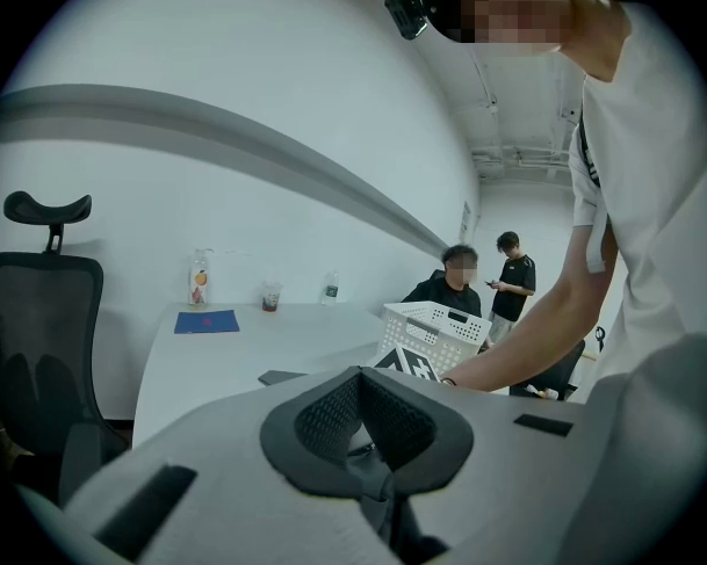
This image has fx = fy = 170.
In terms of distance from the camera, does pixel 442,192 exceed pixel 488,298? nope
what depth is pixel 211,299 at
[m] About 0.67 m from the camera.
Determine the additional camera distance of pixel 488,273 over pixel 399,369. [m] My estimate is 2.30 m.
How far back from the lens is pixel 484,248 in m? The camera is 2.55 m from pixel 484,248.
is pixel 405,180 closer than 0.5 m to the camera nope
